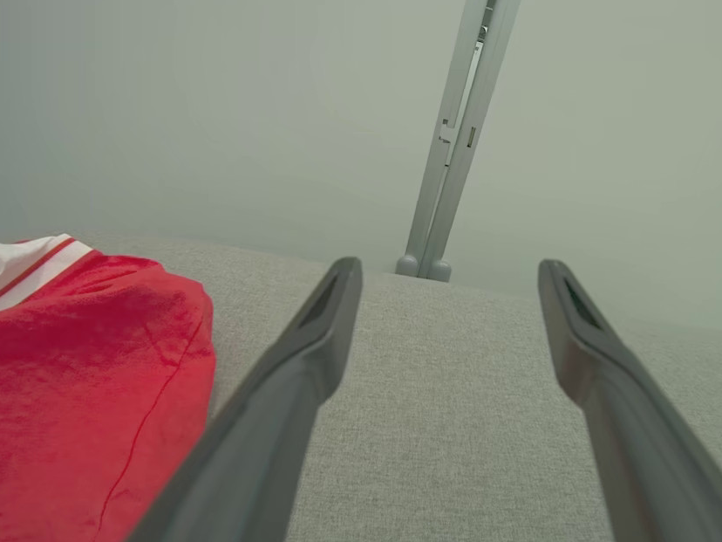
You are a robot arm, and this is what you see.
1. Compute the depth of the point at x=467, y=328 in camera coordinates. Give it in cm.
41.1
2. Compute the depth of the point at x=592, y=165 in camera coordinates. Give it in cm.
70.7
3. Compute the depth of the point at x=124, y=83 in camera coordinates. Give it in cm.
68.7
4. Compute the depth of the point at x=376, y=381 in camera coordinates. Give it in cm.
33.1
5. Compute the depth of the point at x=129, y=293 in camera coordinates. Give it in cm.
26.2
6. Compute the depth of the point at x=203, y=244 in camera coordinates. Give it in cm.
49.4
